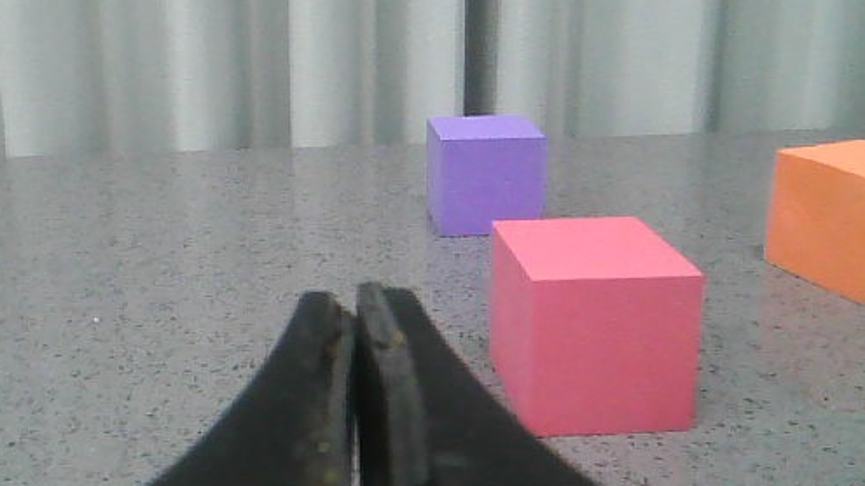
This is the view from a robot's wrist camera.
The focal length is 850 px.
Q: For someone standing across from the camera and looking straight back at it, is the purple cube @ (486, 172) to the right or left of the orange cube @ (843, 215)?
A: Right
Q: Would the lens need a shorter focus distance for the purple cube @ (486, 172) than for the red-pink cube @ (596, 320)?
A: No
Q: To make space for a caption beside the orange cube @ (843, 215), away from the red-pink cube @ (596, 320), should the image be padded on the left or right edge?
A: Right
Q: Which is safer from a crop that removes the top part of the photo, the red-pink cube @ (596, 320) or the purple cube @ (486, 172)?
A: The red-pink cube
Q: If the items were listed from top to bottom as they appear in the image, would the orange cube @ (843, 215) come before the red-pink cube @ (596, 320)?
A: Yes
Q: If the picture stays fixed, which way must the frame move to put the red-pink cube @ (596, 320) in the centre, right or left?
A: Right
